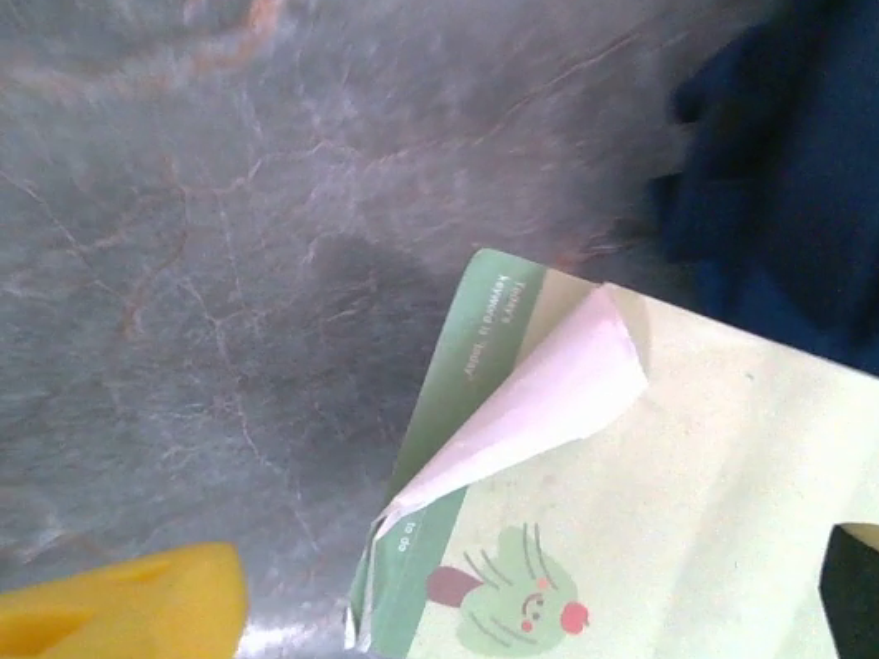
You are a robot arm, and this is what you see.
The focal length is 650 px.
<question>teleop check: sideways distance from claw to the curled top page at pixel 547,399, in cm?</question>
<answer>Right by 0.3 centimeters.</answer>
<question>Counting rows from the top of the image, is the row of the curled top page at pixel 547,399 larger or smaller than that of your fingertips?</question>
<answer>Smaller.</answer>
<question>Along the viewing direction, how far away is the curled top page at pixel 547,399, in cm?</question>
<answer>12.5 centimeters.</answer>
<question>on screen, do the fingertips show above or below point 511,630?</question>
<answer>Above.</answer>
